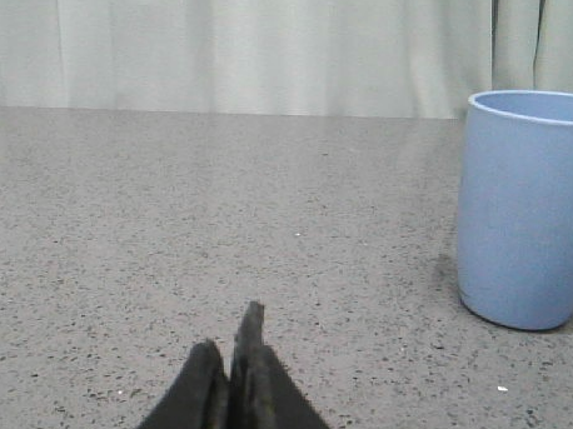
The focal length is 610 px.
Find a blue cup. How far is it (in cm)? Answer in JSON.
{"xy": [544, 206], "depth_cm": 27.2}
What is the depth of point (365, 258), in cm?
38.2
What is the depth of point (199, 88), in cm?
76.5
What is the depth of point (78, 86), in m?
0.761
